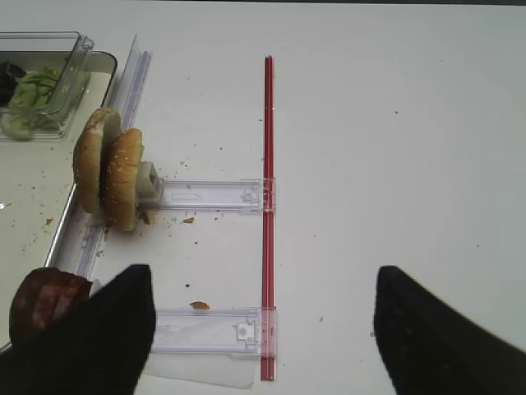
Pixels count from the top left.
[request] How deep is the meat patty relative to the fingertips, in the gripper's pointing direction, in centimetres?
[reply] 13.5 centimetres
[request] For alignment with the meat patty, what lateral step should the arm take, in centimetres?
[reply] 15.2 centimetres to the left
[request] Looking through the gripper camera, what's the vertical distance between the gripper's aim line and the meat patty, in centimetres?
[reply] 10.4 centimetres down
